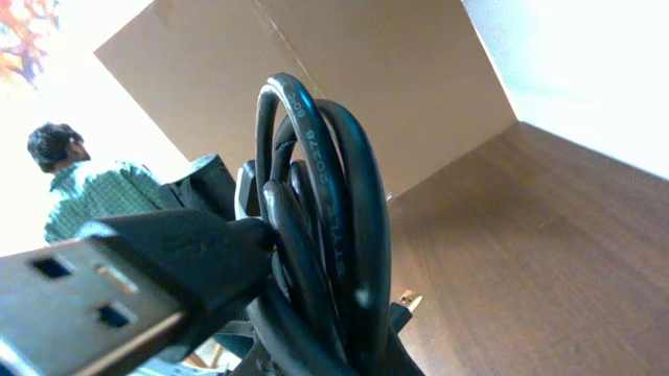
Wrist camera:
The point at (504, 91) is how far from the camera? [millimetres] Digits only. 904
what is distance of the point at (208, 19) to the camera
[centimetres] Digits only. 80.6
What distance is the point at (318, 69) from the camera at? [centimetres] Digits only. 86.5
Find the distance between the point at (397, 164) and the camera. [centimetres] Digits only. 96.9
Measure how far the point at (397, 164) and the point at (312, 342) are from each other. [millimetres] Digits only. 928
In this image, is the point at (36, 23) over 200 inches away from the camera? no
